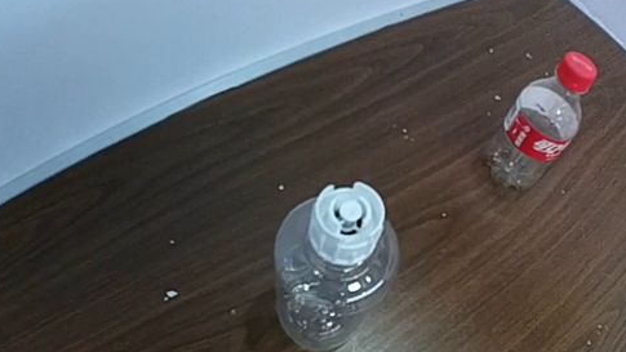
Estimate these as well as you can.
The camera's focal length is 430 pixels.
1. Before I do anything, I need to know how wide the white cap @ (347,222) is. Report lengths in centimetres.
3 cm.
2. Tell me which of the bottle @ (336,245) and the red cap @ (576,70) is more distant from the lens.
The red cap.
